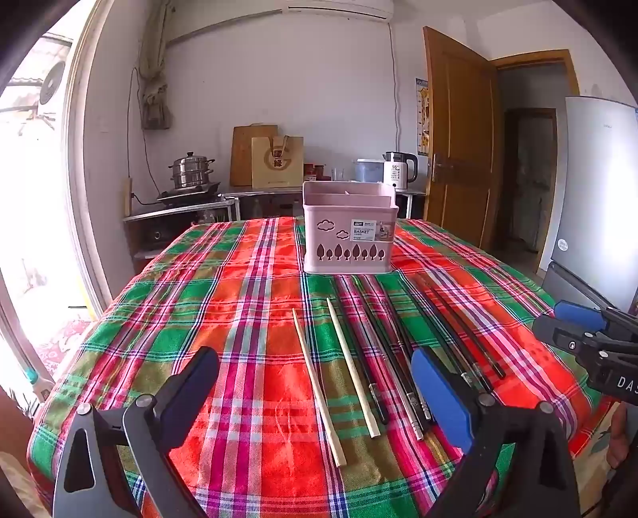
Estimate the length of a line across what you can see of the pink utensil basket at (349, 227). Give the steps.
Actual span ≈ 13.9 cm
Edges: (305, 227), (394, 227)
Span in the image = 394 − 305 = 89 px
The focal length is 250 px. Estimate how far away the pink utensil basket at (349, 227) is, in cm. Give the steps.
Distance = focal length × actual span / span in the image = 250 × 13.9 / 89 = 39.0 cm
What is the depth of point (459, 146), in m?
1.236
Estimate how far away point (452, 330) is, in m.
0.256
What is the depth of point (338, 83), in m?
1.339
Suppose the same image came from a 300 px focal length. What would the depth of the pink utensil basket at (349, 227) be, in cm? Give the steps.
Distance = focal length × actual span / span in the image = 300 × 13.9 / 89 = 46.9 cm
